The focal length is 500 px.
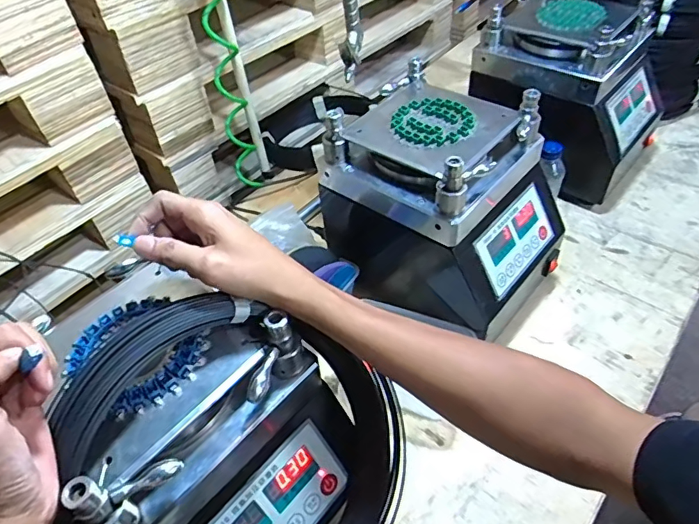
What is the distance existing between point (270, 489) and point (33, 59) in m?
0.678

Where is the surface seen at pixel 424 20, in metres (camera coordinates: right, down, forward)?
(0.217, -0.701, 1.433)

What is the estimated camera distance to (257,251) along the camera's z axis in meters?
0.395

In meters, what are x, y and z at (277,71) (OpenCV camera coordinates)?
(-0.186, -0.495, 1.276)

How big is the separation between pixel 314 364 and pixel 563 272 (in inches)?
20.85

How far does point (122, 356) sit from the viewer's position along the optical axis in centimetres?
37.2

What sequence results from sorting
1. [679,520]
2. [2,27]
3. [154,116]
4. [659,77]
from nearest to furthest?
[679,520] → [2,27] → [154,116] → [659,77]

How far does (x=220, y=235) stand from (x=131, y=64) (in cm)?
58.1

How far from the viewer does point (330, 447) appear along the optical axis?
480 millimetres

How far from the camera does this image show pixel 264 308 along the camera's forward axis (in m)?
0.410

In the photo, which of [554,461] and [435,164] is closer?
[554,461]

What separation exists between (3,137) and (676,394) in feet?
5.772

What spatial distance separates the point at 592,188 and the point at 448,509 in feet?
2.294

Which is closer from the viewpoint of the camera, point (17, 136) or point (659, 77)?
point (17, 136)

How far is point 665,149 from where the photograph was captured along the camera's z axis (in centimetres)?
101.9

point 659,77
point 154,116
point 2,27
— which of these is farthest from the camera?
point 659,77

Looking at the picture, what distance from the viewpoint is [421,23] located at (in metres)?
1.437

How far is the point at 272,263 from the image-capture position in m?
0.395

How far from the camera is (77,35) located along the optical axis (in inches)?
28.72

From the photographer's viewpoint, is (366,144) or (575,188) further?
(575,188)

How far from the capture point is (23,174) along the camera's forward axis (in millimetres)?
764

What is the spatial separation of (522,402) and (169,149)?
787 mm

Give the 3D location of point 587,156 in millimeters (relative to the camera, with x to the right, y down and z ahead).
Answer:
(442, -198, 930)
